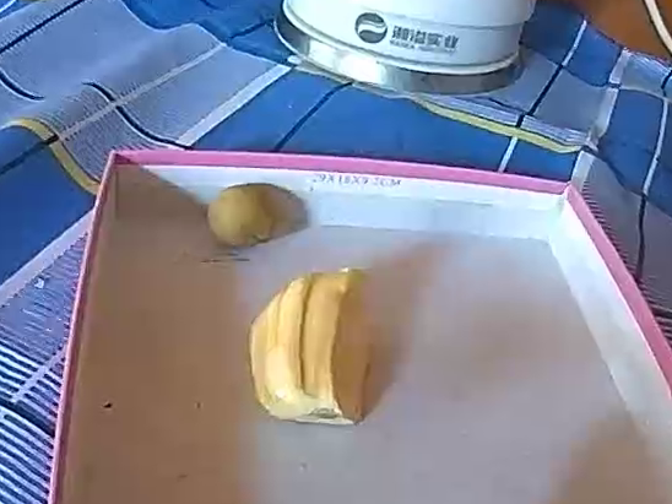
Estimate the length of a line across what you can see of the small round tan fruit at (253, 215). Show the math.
Physical span ≈ 3.1 cm
Edges: (207, 215), (286, 215)
Span in the image = 286 - 207 = 79 px
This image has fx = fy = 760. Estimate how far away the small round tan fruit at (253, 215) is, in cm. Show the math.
Depth = focal length · physical span / span in the image = 760 · 3.1 / 79 = 29.8 cm
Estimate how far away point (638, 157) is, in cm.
37.1
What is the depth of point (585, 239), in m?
0.278
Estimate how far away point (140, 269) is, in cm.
26.1
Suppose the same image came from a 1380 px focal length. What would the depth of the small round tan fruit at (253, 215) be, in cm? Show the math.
Depth = focal length · physical span / span in the image = 1380 · 3.1 / 79 = 54.2 cm
